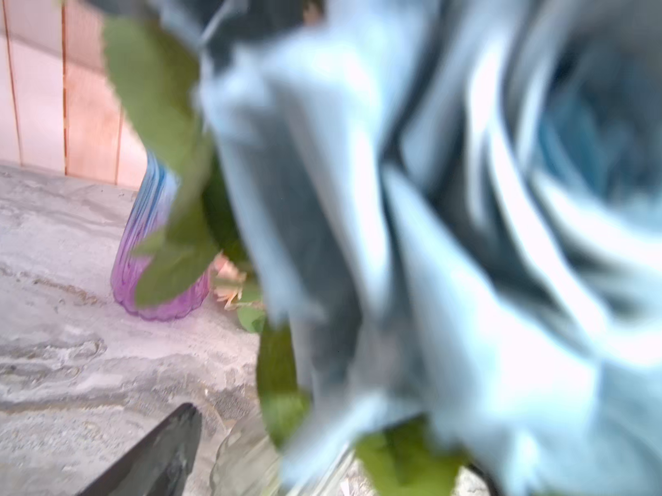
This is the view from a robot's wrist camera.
Prompt: How far do the arm's fingertips sit from the vase located at (159, 184)? Use centimeters. Use a full sentence.
Response: Measured at the fingertips, my distance to the vase located at (159, 184) is 25.7 centimeters.

